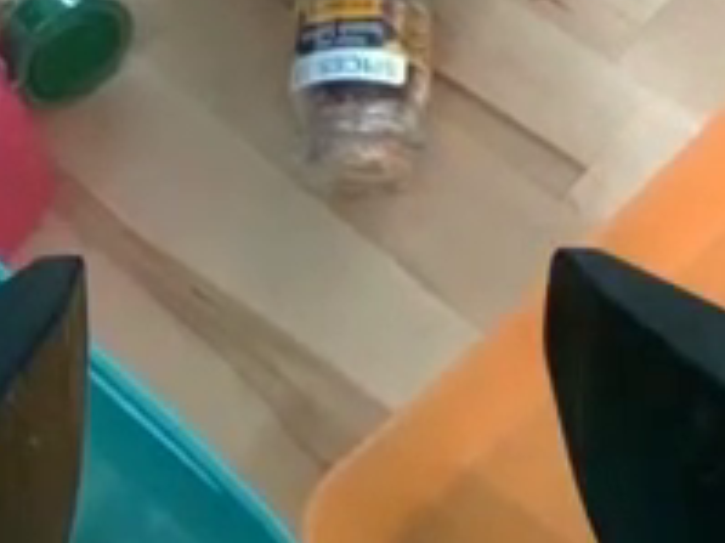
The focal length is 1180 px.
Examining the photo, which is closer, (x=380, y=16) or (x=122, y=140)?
(x=380, y=16)

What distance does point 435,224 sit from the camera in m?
0.35

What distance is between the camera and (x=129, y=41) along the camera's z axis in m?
0.38

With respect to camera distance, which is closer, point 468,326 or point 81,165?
point 468,326

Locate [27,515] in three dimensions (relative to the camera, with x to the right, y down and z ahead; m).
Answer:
(-0.024, 0.017, 0.084)

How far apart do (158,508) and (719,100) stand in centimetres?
19.7

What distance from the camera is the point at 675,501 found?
89 millimetres

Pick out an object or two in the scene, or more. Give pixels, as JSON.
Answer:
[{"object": "little clear jar", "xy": [351, 78]}]

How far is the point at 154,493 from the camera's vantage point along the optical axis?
33.6cm

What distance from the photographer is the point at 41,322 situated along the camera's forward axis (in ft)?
0.29

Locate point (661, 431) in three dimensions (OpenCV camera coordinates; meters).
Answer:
(0.021, 0.011, 0.090)

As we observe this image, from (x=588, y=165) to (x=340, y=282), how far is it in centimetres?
7.9

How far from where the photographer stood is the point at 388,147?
330 mm

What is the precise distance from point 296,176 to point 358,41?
53 millimetres

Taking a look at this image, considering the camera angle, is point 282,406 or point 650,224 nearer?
point 650,224

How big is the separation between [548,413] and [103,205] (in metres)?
0.15

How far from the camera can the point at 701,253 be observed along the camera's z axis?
1.110 feet

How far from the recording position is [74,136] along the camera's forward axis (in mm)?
381
